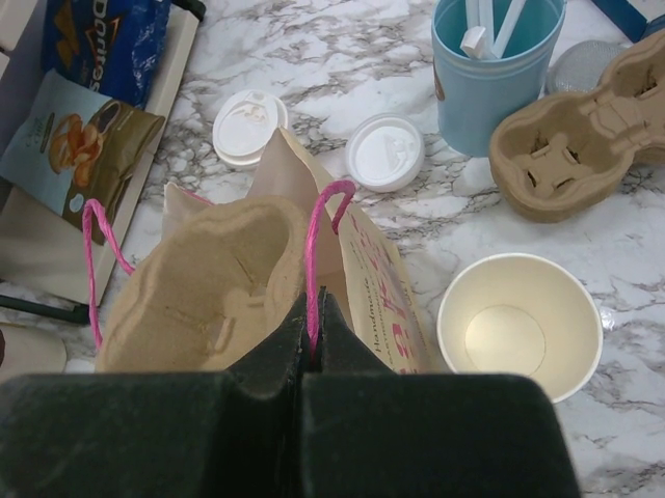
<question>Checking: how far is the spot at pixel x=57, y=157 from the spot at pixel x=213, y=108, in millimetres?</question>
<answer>Approx. 238mm</answer>
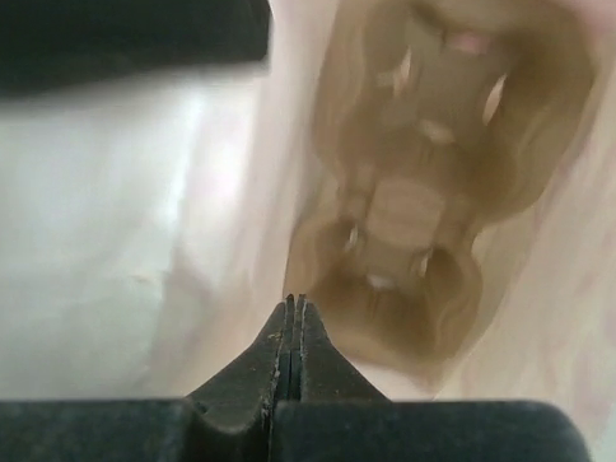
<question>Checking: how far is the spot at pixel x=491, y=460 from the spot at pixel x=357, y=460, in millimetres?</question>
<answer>Approx. 9mm</answer>
